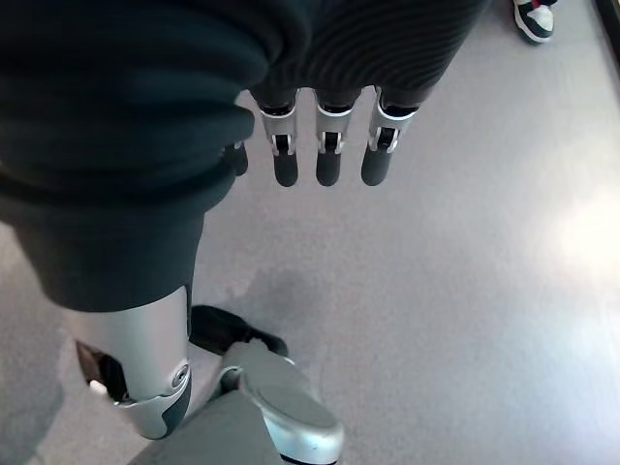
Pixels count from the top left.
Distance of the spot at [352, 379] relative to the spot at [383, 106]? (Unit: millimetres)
566 millimetres
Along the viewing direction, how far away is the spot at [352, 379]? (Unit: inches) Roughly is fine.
23 inches
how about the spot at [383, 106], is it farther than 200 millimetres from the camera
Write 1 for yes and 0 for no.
0
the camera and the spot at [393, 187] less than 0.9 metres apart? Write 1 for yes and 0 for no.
1
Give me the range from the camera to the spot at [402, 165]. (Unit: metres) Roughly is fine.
0.68 metres
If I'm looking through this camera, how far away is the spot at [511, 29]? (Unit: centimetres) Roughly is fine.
80 centimetres
